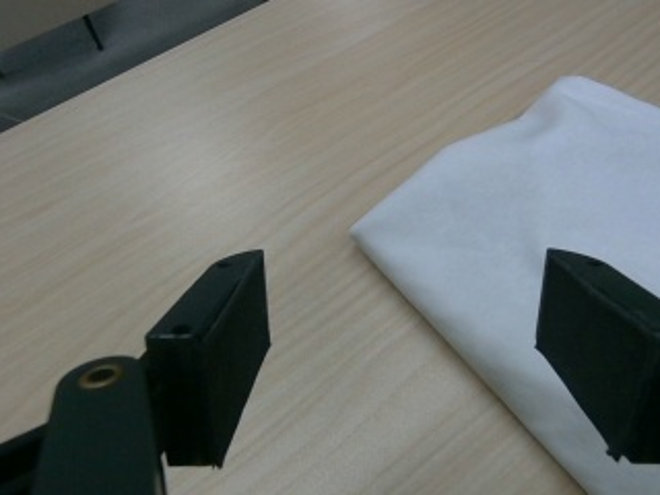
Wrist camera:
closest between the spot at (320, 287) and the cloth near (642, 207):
the cloth near (642, 207)
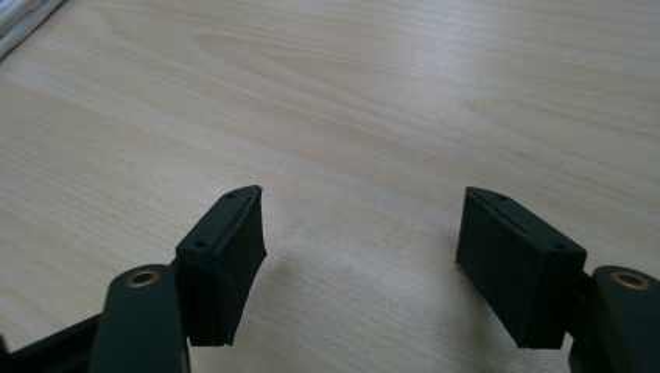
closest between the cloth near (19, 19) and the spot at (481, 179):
the spot at (481, 179)
